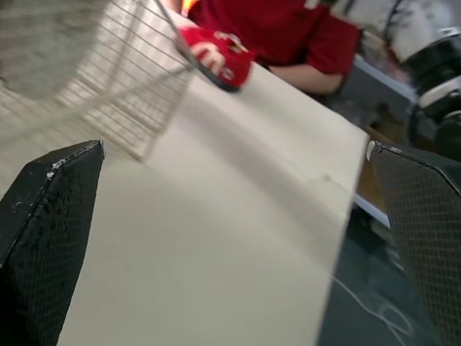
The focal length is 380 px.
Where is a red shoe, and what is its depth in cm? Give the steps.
Position in the image: (217, 54)
Endpoints: (199, 70), (231, 35)
Apparent size = √((231 - 199)² + (70 - 35)²) = 47 px
True size ≈ 7.7 cm
Distance = focal length · true size / apparent size = 380 · 7.7 / 47 = 62.3 cm
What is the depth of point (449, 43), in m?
0.36
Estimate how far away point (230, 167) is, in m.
0.42
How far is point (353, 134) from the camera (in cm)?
67.7
